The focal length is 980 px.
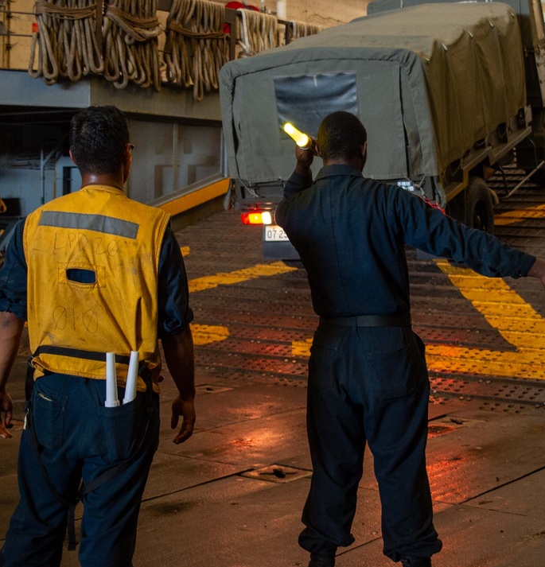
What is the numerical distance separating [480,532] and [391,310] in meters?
1.48

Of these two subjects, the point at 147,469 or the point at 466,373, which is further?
the point at 466,373

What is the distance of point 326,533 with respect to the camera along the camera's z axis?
3.68 metres

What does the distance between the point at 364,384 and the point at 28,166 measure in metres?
14.0

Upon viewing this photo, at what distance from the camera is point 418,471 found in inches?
141

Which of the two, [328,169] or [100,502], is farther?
[328,169]

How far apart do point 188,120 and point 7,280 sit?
1291 centimetres

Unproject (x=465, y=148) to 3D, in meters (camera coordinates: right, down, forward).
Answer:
(1.90, -1.34, 9.68)

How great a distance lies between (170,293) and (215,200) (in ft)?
41.1

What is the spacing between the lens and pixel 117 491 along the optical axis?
10.3ft

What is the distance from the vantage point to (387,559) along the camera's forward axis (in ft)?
13.9

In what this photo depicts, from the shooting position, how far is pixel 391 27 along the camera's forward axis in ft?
33.8

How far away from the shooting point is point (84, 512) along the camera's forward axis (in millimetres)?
3197

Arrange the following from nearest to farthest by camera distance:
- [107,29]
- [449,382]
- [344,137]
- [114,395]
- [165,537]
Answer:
[114,395]
[344,137]
[165,537]
[449,382]
[107,29]

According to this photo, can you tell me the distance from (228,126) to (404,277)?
661cm

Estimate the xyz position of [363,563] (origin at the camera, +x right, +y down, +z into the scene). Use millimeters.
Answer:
(391, 1196, 4180)

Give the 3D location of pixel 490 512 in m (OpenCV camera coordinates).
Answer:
(1.08, 1.13, 4.83)

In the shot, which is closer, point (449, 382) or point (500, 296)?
point (449, 382)

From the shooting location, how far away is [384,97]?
906cm

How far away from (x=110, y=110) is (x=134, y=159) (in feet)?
39.8

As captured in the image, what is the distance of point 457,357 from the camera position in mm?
8101

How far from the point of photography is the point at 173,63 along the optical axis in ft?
49.0

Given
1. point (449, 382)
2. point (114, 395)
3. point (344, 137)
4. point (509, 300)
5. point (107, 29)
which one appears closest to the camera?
point (114, 395)
